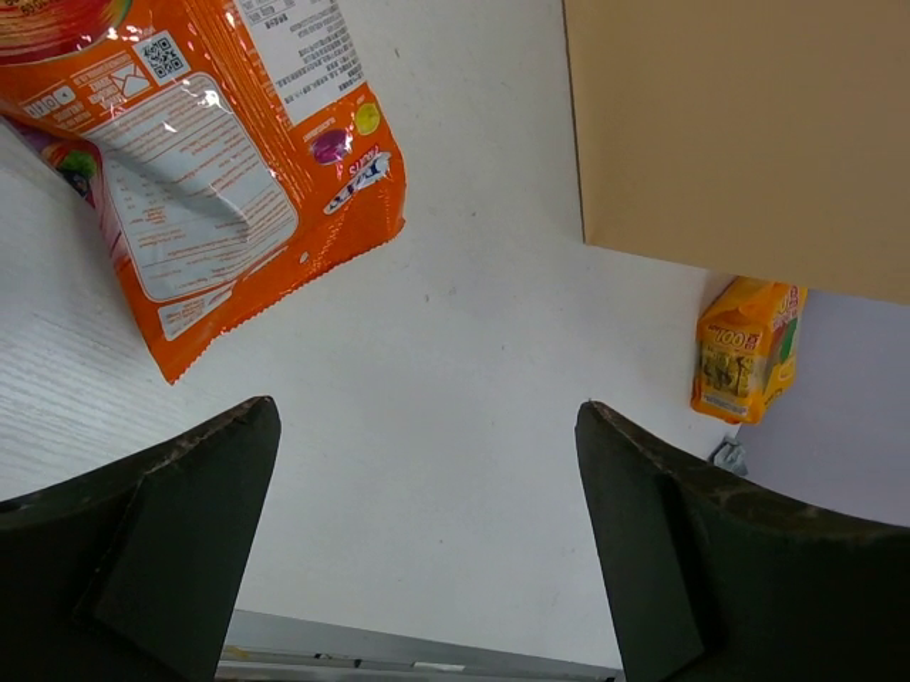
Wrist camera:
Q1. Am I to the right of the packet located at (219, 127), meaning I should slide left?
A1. Yes

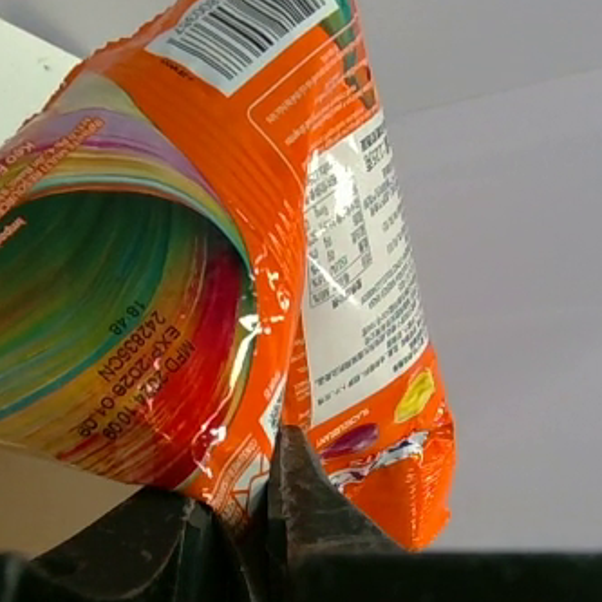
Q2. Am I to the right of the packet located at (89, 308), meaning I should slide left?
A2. Yes

